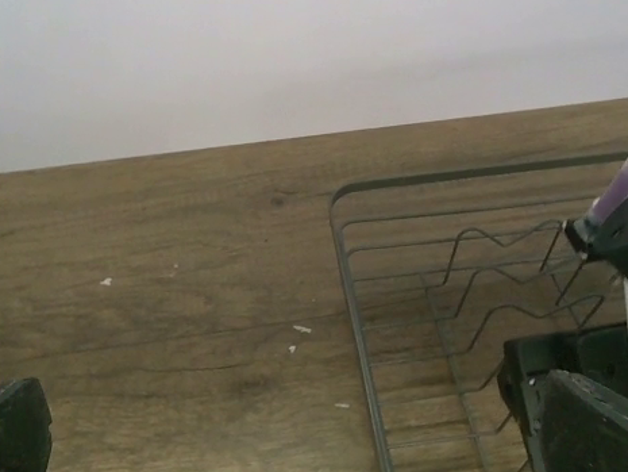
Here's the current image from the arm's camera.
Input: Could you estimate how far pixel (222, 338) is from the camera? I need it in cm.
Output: 43.9 centimeters
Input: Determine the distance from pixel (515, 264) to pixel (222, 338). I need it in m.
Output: 0.266 meters
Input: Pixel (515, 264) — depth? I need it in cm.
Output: 48.2 centimeters
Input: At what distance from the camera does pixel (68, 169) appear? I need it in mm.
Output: 565 millimeters
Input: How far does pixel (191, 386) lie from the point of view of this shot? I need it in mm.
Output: 414 millimeters
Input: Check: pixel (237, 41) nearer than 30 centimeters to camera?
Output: no
